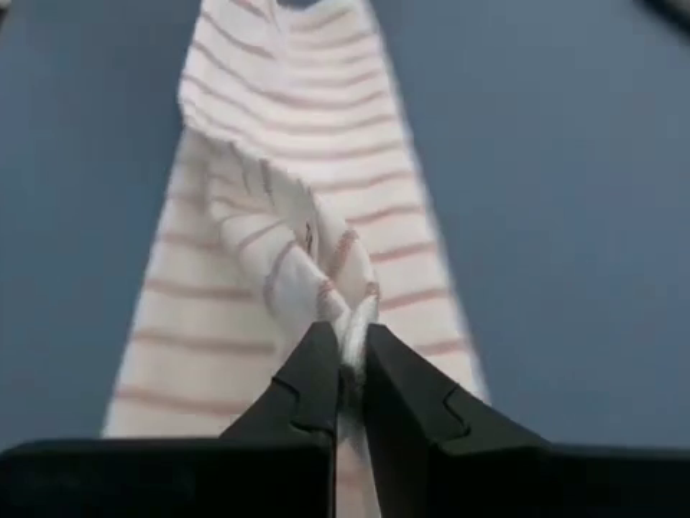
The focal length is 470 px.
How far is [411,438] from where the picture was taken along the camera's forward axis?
0.068 m

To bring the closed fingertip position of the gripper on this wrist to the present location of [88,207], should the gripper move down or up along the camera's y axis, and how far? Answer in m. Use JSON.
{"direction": "up", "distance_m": 0.051}

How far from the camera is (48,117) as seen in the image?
32.3 centimetres

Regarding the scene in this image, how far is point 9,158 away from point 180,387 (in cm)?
20.7

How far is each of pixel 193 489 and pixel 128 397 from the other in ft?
0.681

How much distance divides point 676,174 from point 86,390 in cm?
43.9

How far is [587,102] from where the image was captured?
434 millimetres

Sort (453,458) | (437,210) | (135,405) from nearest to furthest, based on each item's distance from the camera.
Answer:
(453,458) → (135,405) → (437,210)

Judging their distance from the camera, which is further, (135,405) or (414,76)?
(414,76)

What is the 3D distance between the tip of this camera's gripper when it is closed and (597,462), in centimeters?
7.5

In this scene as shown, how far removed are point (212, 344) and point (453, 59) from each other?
14.18 inches

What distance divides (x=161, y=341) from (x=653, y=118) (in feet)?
1.477

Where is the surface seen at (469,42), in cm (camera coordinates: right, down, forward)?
(12.3, -21.6, 47.3)

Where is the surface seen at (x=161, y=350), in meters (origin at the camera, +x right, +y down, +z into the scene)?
(-0.094, 0.047, 0.231)

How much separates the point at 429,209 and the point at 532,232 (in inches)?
2.78

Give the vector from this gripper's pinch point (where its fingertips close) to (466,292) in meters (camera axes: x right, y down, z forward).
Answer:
(0.068, 0.001, 0.171)

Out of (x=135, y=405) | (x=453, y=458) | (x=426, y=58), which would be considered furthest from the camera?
(x=426, y=58)

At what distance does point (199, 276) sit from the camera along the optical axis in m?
0.256

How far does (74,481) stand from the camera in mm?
34

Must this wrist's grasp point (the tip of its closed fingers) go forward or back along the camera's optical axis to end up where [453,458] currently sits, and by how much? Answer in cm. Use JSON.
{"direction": "back", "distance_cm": 5.5}

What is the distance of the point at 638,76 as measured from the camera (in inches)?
18.79

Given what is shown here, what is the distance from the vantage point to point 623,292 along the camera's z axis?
0.977 ft

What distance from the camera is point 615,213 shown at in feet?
1.127

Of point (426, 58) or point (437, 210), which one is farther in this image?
point (426, 58)

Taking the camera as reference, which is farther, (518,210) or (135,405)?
(518,210)

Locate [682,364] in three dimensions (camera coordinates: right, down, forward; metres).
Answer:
(0.187, 0.059, 0.271)

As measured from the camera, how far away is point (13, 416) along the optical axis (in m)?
0.201
